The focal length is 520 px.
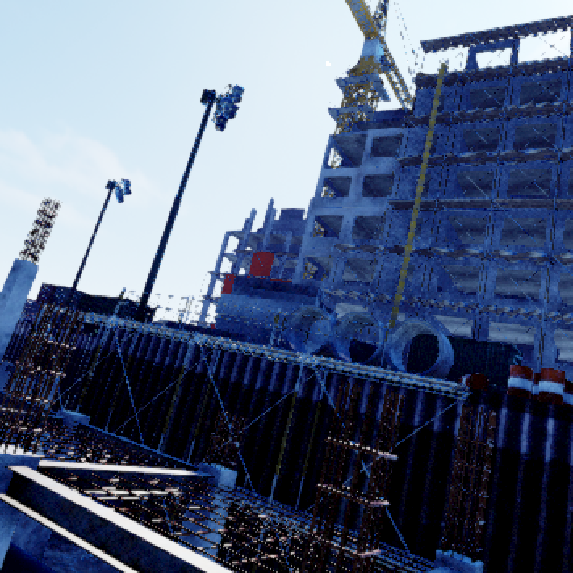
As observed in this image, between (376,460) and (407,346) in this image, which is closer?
(376,460)

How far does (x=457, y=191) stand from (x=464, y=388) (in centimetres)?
3469

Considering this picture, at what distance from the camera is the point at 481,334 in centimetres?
3695

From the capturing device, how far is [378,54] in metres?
67.8

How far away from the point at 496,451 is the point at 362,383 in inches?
148

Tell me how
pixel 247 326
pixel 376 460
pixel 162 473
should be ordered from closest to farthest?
pixel 376 460
pixel 162 473
pixel 247 326

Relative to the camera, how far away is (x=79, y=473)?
829cm

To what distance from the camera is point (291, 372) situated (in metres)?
16.0

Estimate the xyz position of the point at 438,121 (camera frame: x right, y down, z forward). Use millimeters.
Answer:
(12860, -14136, 43336)

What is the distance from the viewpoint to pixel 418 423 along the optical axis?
1374 centimetres

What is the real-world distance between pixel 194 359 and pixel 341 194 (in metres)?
37.2

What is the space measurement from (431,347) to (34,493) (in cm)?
2918

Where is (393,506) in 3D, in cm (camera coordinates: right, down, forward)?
(266, 544, 1356)

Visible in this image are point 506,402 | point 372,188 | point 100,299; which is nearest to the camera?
point 506,402

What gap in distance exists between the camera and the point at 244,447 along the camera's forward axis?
15957 mm

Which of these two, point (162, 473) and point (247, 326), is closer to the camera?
point (162, 473)

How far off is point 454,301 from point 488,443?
31.2 m

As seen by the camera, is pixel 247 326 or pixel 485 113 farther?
pixel 485 113

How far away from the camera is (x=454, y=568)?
8458mm

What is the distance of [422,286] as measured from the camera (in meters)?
38.3

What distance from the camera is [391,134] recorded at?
151 ft

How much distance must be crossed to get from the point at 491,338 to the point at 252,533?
3391 cm

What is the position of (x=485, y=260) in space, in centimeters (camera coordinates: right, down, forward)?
(1446, -205, 3818)
